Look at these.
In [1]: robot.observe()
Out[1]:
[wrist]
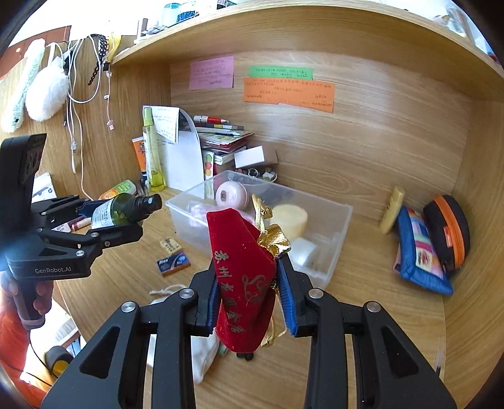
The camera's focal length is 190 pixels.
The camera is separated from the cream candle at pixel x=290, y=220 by 26.7 cm.
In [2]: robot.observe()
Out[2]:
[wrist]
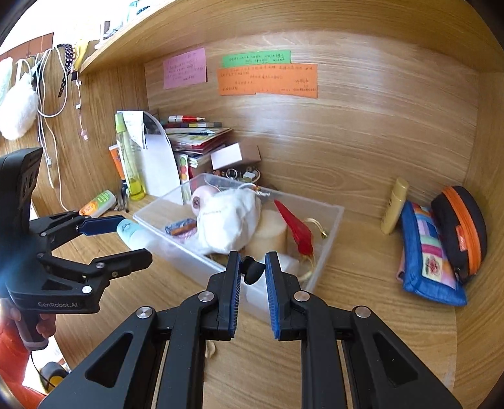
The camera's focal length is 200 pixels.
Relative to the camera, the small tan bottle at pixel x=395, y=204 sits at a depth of 27.4 cm.
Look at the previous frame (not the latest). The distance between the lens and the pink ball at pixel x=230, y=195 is 35.7 cm.
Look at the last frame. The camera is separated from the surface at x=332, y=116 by 30.8 cm.
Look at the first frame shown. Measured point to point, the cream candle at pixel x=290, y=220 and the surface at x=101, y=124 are 48.6 cm apart.
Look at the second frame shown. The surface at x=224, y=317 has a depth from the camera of 6.4 cm.
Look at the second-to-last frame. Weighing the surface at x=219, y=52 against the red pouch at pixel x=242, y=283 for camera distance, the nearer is the red pouch at pixel x=242, y=283.
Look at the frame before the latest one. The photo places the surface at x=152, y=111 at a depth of 37.6 cm.
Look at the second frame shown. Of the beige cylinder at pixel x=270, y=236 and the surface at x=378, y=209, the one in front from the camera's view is the beige cylinder at pixel x=270, y=236.
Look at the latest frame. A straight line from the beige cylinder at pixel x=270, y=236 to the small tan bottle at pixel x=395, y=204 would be 22.8 cm long.
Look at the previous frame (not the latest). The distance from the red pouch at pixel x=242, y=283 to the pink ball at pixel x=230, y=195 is 27.6 cm.
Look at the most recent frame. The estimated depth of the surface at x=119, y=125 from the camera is 34.7 cm.
